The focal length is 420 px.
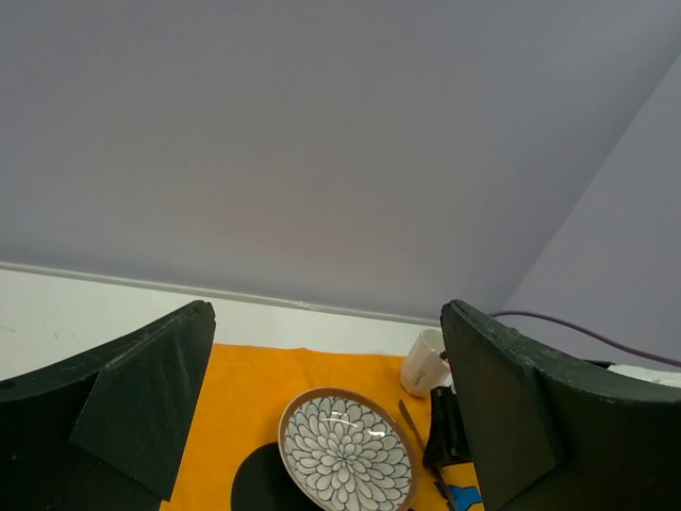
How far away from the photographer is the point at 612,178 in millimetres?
903

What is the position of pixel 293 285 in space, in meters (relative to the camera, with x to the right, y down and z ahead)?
(-0.104, 0.050, 0.863)

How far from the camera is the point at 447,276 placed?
0.98m

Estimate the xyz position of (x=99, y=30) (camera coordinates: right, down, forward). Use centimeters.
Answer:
(-31.6, -29.9, 53.3)

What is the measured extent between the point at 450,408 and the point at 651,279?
0.54m

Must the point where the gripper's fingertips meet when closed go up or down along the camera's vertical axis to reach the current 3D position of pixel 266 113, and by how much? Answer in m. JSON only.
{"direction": "up", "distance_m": 0.249}

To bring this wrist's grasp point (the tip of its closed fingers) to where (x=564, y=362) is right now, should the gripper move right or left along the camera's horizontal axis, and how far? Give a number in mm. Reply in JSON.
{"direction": "right", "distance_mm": 52}

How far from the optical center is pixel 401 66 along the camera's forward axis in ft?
2.20

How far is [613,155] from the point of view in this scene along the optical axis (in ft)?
2.98

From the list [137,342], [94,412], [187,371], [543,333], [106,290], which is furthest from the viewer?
[543,333]

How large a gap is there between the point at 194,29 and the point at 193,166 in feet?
0.65

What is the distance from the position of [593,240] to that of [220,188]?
80.0 cm

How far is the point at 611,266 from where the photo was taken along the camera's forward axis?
0.88 metres

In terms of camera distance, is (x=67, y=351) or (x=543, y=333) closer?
(x=67, y=351)

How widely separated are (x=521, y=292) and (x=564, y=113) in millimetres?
452

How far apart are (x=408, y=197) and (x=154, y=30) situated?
502 millimetres

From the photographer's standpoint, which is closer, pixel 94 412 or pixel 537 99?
pixel 94 412

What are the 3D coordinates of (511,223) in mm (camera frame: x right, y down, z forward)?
(382, -88, 944)

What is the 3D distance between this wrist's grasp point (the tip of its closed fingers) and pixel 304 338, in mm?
651

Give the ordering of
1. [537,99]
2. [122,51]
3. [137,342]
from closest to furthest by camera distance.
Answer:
[137,342] < [122,51] < [537,99]

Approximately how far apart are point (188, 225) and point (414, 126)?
43.3 centimetres

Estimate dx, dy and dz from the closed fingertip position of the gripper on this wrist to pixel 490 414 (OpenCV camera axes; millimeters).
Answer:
(43, 23, -45)

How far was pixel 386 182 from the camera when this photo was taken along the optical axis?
788 mm

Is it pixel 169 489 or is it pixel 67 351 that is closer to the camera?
pixel 169 489

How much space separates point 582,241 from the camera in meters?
0.94

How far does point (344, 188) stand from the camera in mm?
770

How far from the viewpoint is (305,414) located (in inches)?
23.86
